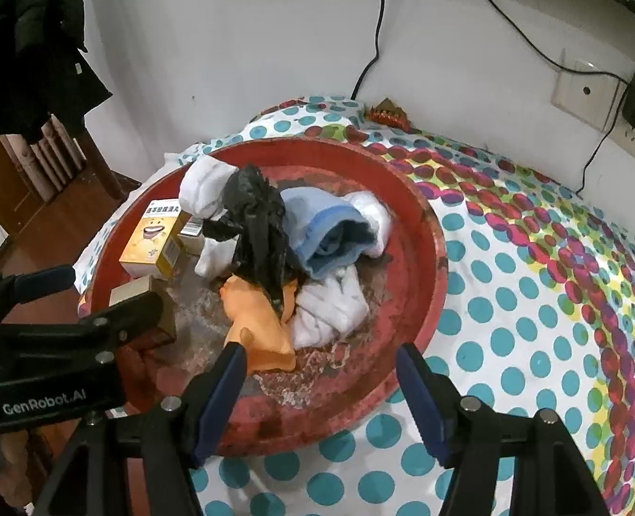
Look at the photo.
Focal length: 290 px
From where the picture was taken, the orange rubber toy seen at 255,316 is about 175 mm away.
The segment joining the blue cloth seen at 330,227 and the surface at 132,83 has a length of 971 mm.
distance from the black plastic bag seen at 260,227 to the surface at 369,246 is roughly 87 mm
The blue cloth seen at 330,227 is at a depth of 181 mm.
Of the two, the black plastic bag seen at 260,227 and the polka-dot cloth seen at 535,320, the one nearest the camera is the black plastic bag.
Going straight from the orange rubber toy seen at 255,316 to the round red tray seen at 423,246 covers 145 mm.
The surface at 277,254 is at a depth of 158 mm.
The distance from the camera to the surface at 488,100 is 296 mm.
